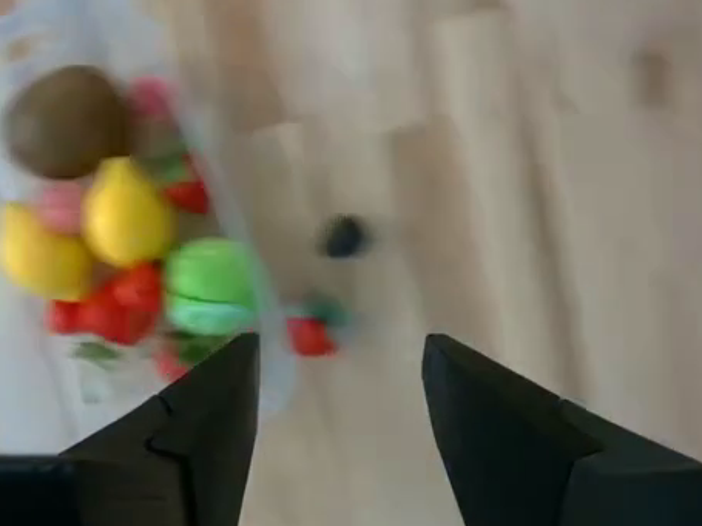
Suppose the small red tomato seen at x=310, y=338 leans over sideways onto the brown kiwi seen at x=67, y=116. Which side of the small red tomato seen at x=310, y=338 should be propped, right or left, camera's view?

left

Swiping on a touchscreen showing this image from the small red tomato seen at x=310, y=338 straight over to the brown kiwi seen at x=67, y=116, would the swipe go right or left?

left

